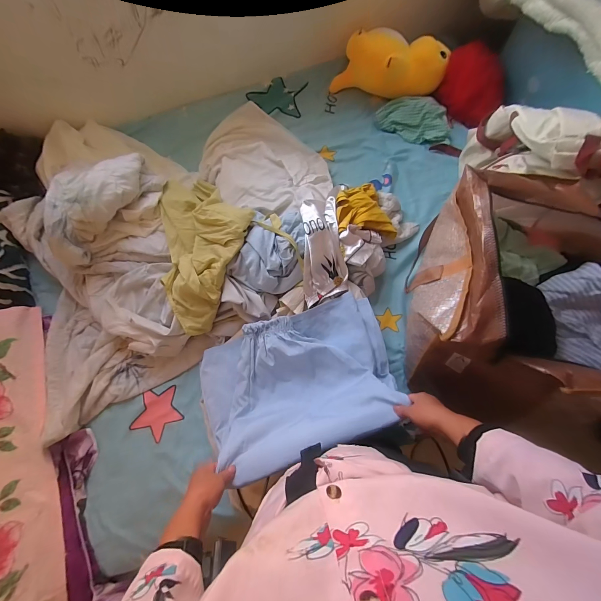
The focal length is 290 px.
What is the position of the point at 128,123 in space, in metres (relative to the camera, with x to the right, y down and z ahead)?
(-0.572, -0.586, 0.976)

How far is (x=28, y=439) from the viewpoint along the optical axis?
70.5 centimetres

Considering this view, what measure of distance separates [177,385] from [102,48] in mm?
944

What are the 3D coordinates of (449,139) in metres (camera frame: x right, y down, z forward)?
(0.484, -0.525, 0.956)

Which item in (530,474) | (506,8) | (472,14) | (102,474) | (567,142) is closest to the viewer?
(530,474)

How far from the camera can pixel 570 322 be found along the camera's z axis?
590 mm

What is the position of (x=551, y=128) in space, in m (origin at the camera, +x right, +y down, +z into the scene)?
(0.557, -0.382, 0.654)

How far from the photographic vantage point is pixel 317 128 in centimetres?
101.7

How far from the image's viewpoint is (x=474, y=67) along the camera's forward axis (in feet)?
3.034

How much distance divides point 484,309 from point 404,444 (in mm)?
488

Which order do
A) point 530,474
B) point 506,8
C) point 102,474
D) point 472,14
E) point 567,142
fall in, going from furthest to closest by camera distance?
1. point 472,14
2. point 506,8
3. point 102,474
4. point 567,142
5. point 530,474

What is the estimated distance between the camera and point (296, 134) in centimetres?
100.6

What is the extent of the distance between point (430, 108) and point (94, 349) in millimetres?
1259

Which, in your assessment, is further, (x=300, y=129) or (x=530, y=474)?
(x=300, y=129)

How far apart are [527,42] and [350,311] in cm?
101.6

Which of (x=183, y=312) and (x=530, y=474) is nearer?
(x=530, y=474)

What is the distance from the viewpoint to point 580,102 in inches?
30.55

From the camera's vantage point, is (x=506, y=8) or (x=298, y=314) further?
(x=506, y=8)

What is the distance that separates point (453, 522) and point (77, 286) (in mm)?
976

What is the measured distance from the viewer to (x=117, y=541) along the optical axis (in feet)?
2.261

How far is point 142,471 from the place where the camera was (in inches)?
28.82

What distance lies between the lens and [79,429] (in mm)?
757

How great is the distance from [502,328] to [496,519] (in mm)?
333
